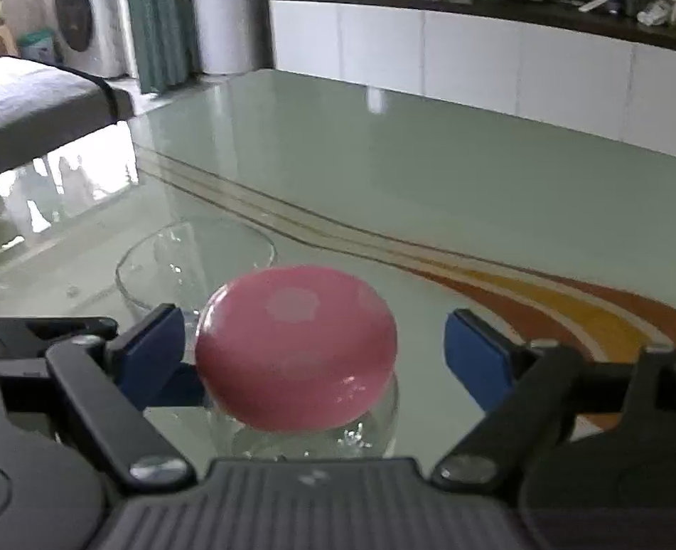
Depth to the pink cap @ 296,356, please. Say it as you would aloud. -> sixteen centimetres
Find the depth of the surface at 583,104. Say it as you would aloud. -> one hundred eighty-nine centimetres
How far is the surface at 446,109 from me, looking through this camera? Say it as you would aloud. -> eighty-six centimetres
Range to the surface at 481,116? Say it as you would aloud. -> eighty-three centimetres
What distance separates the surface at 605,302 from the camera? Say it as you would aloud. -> forty-four centimetres
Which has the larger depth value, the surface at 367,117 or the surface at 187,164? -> the surface at 367,117
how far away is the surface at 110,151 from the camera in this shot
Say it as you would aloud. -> seventy-five centimetres
